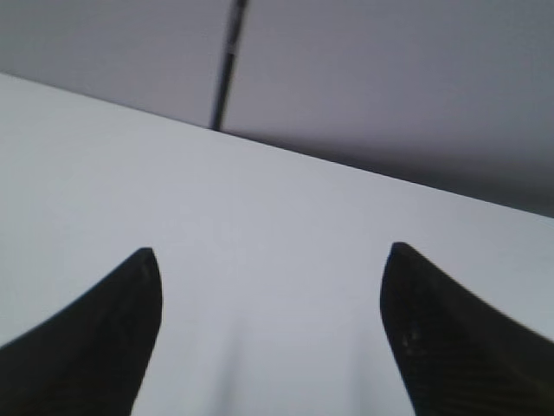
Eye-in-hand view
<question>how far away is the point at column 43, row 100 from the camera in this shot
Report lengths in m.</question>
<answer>0.279 metres</answer>
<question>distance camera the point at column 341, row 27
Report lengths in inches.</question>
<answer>9.4 inches</answer>
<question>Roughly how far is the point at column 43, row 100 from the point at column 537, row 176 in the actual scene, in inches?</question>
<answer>14.0 inches</answer>
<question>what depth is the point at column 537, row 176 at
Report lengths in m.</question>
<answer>0.323 metres</answer>
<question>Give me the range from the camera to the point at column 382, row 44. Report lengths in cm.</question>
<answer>24.4 centimetres</answer>
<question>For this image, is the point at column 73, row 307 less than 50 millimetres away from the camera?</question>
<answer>nope</answer>
